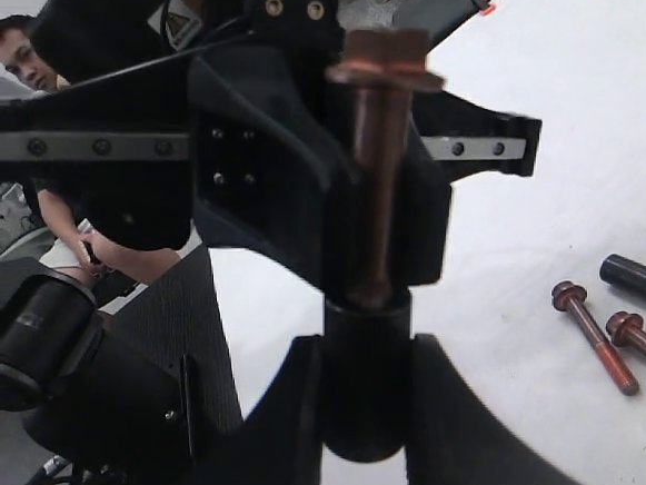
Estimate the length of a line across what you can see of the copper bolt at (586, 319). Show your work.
True span ≈ 7.2 cm
Endpoints: (558, 283), (639, 385)
Apparent span = √((639 − 558)² + (385 − 283)²) = 130 px
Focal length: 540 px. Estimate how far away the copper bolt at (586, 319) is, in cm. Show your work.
Depth = focal length × true span / apparent span = 540 × 7.2 / 130 = 29.9 cm
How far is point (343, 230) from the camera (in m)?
0.097
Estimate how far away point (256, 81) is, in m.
0.112
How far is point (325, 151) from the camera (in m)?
0.099
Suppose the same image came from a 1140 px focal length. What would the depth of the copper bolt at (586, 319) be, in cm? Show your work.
Depth = focal length × true span / apparent span = 1140 × 7.2 / 130 = 63.1 cm
